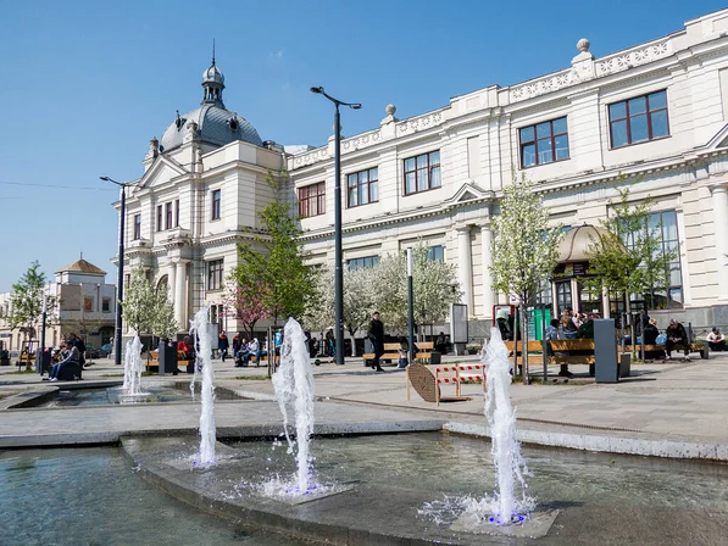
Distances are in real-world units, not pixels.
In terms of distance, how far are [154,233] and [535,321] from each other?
122ft

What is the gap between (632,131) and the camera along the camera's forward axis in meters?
28.9

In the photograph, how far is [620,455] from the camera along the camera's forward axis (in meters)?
6.47

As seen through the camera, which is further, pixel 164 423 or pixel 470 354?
pixel 470 354

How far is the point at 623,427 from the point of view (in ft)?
24.1

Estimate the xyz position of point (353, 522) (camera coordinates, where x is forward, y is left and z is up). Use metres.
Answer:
(3.73, 0.07, -1.58)

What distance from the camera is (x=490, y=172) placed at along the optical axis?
1306 inches

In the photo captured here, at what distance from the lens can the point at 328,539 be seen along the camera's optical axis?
12.2ft

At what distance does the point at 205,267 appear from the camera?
4564 centimetres

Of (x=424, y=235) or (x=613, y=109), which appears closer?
(x=613, y=109)

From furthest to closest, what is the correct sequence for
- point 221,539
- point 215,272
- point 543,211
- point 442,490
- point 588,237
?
point 215,272, point 588,237, point 543,211, point 442,490, point 221,539

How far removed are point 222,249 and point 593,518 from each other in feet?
137

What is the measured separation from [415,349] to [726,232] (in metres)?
14.8

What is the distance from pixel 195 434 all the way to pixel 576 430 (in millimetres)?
5020

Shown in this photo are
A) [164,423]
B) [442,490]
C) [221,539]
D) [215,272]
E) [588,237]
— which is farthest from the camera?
[215,272]

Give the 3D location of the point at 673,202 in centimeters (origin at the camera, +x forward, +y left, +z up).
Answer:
(2733, -1435, 325)

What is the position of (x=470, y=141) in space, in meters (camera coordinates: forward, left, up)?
(34.27, -6.16, 7.62)

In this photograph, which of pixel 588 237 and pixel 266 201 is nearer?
pixel 588 237

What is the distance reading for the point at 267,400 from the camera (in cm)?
1233

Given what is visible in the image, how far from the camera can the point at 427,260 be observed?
32.4m

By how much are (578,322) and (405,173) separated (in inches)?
691

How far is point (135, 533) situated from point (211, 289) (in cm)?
4207

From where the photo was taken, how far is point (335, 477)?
5.61 meters
